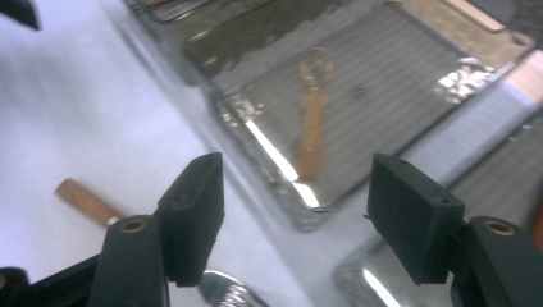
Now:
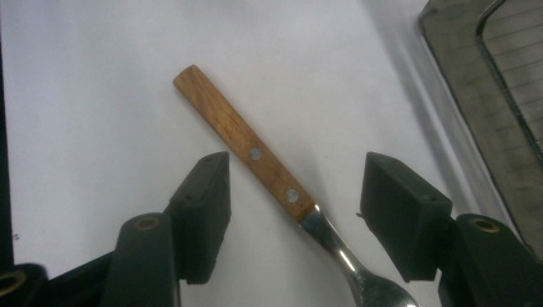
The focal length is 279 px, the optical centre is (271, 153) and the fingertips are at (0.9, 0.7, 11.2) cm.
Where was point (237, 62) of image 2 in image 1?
[100, 166]
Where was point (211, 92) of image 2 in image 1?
[81, 190]
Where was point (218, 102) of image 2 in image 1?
[86, 195]
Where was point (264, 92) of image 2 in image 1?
[120, 180]
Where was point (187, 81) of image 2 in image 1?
[64, 188]
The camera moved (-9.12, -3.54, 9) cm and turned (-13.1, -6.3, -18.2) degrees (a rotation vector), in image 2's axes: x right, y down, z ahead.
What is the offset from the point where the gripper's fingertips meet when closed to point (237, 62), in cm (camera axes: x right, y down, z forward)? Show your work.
Match in image 1: (100, 166)
Lens distortion: small
Without the rotation = (100, 166) rotated by (13.1, 6.3, 18.2) degrees = (148, 55)
Shift in x = 148 - 237 = -89 px
Pixels from centre = 148 - 271 = -123 px
Depth = (focal length · move right - pixels from centre · move ahead) / shift = (279 · (-9.12) - (-123) · 9) / (-89) = (-2544.48 - (-1107)) / (-89) = -1437.48 / (-89) = 16.2 cm
Right of the camera = (x - centre x) · depth / focal length = (237 - 271) · 16.2 / 279 = -2.0 cm
Down from the camera = (y - centre y) · depth / focal length = (62 - 153) · 16.2 / 279 = -5.3 cm
Offset = (right, down, depth) - fingertips = (-2.0, -5.3, 16.2) - (0.9, 0.7, 11.2) = (-2.9, -6.0, 5.0) cm
Would closing now pinch that exact spot? no
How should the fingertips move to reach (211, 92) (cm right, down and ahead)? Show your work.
Match in image 1: (81, 190)
Lens distortion: small
Without the rotation = (81, 190) rotated by (13.1, 6.3, 18.2) degrees = (127, 73)
Shift in x = 127 - 211 = -84 px
Pixels from centre = 127 - 271 = -144 px
Depth = (focal length · move right - pixels from centre · move ahead) / shift = (279 · (-9.12) - (-144) · 9) / (-84) = (-2544.48 - (-1296)) / (-84) = -1248.48 / (-84) = 14.9 cm
Right of the camera = (x - centre x) · depth / focal length = (211 - 271) · 14.9 / 279 = -3.2 cm
Down from the camera = (y - centre y) · depth / focal length = (92 - 153) · 14.9 / 279 = -3.3 cm
Offset = (right, down, depth) - fingertips = (-3.2, -3.3, 14.9) - (0.9, 0.7, 11.2) = (-4.1, -4.0, 3.7) cm
Would closing now pinch that exact spot? no
